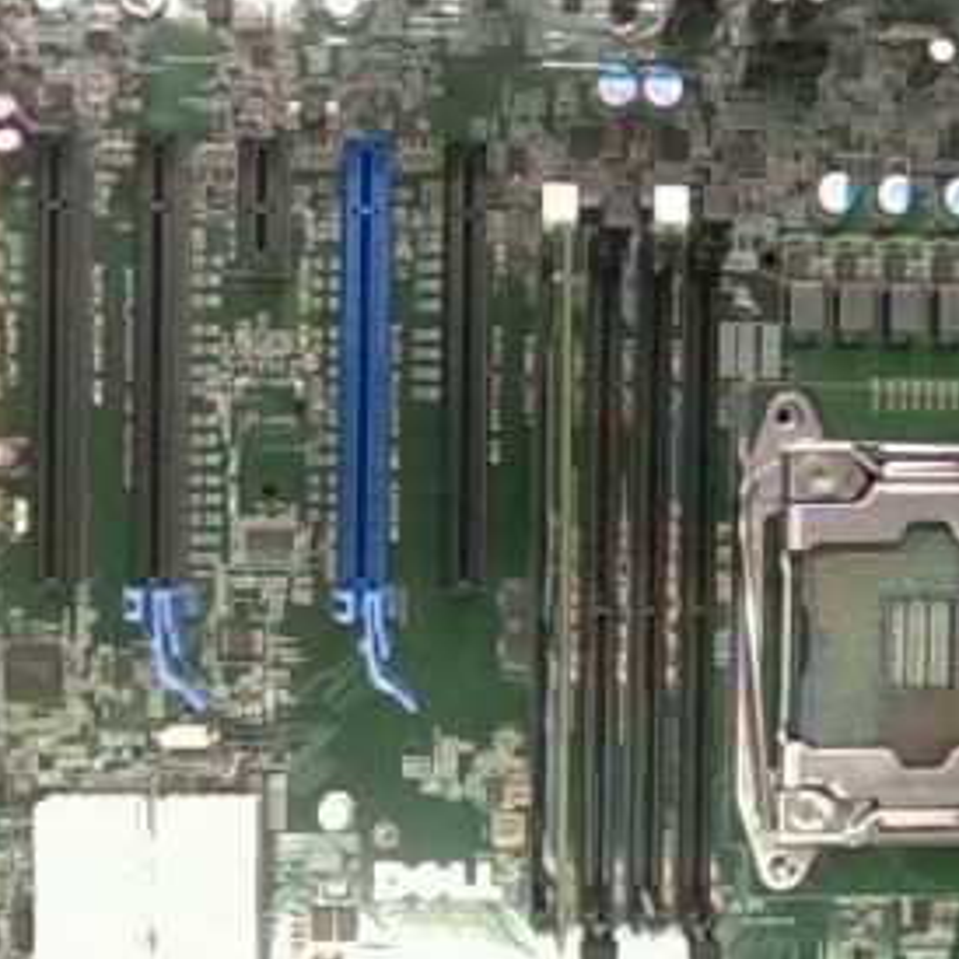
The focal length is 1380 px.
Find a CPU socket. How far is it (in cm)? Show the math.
Position in the image: (929, 705)
Edge pixels: (922, 447), (927, 846)
Apparent size = sqrt((927 - 922)^2 + (846 - 447)^2) = 399 px
Real size: about 8.4 cm
Depth = focal length * real size / apparent size = 1380 * 8.4 / 399 = 29.1 cm
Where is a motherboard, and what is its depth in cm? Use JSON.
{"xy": [600, 470], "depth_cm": 28.7}
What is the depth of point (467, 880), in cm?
28.8
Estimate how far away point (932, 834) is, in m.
0.289
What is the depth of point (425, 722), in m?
0.287
